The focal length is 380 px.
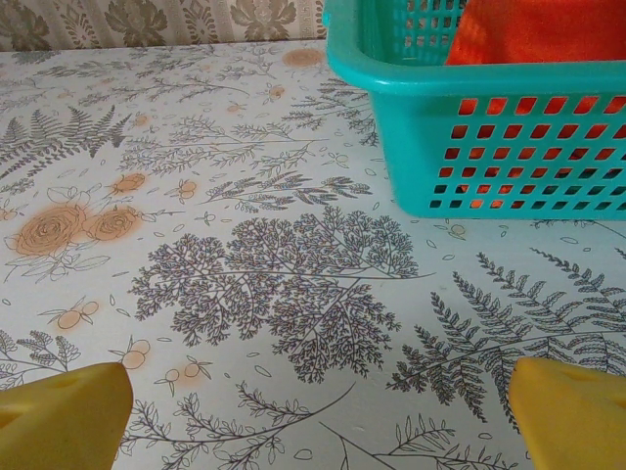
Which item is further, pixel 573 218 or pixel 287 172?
pixel 287 172

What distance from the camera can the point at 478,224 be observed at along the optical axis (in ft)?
0.72

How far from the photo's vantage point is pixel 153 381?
0.17 m

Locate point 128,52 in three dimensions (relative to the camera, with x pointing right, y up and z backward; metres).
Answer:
(-0.206, 0.200, -0.415)

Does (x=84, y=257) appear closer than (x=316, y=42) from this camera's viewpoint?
Yes

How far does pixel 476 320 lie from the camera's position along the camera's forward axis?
0.18 meters

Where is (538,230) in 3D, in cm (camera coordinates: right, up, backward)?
(12.5, 0.2, -21.4)

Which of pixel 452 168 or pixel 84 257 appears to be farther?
pixel 84 257

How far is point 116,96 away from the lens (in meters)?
0.35

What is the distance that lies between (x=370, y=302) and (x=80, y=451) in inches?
5.45

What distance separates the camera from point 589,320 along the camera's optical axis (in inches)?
6.96

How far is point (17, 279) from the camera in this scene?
218 mm

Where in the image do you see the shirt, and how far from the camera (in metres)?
(537, 29), 0.209 metres

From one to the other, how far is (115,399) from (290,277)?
0.402ft

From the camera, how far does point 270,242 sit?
0.22m

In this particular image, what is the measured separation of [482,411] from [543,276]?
80 millimetres

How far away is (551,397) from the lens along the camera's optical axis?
0.260 feet

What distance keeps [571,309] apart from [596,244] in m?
0.05
